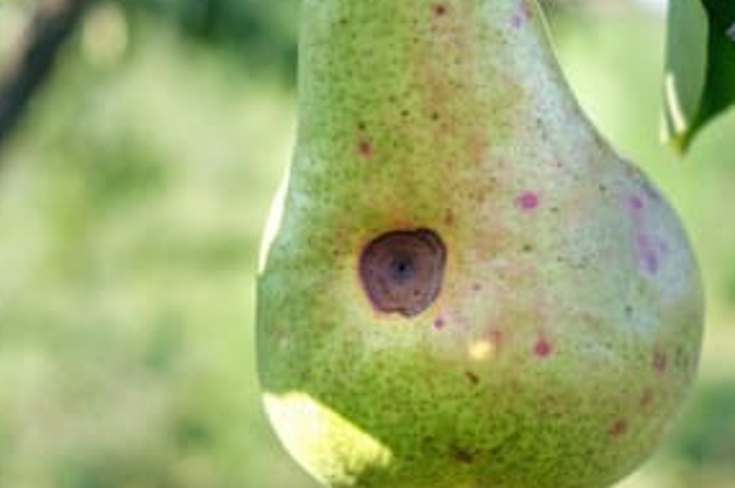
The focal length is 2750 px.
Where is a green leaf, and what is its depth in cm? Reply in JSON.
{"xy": [697, 60], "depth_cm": 47.4}
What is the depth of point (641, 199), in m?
0.454
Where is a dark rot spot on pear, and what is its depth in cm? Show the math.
Pixel: (402, 270)
Edge pixels: (371, 301), (438, 237)
Size in the image = sqrt((438 - 371)^2 + (301 - 237)^2) = 93 px
True size: about 1.5 cm
Depth = focal length * true size / size in the image = 2750 * 1.5 / 93 = 44.4 cm
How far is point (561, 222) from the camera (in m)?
0.441
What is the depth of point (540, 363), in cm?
43.5
